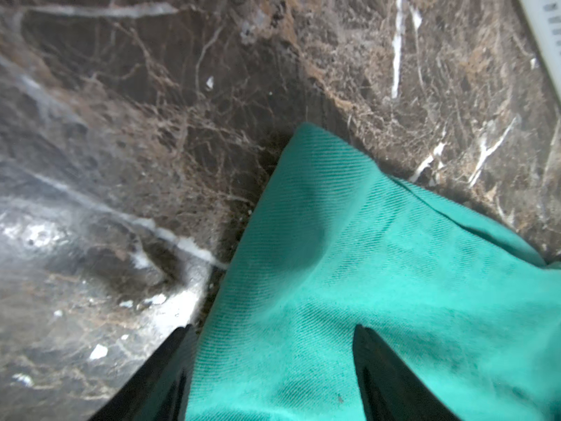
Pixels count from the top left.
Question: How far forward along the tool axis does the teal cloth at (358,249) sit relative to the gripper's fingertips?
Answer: Around 5.1 cm.

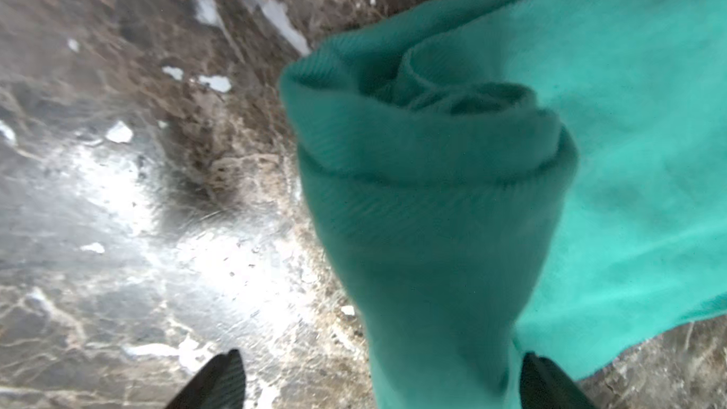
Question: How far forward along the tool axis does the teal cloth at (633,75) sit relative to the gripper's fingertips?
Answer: Around 9.4 cm.

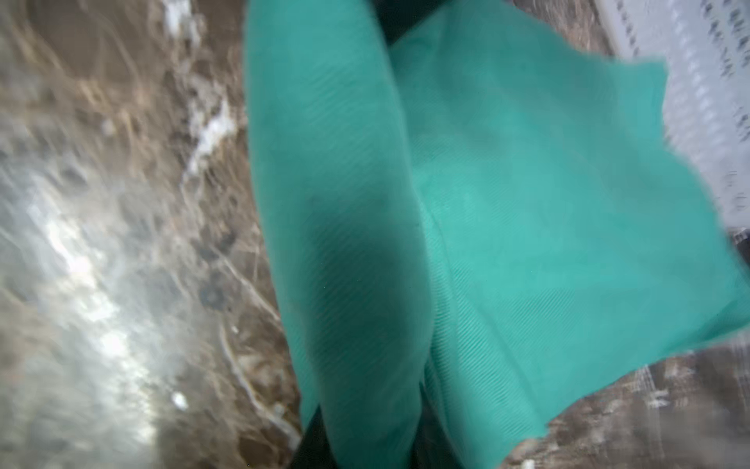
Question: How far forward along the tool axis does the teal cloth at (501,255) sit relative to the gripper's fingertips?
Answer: Around 5.4 cm.

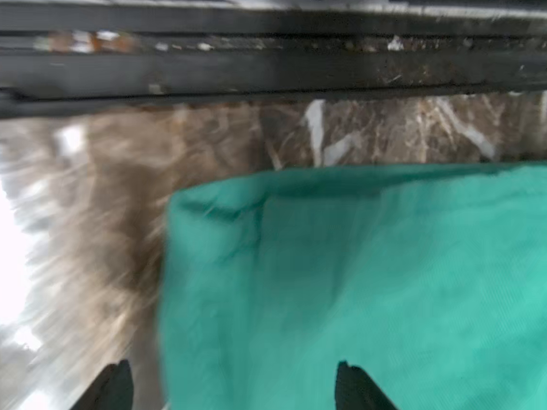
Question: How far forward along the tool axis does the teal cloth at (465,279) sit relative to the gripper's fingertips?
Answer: Around 5.5 cm.

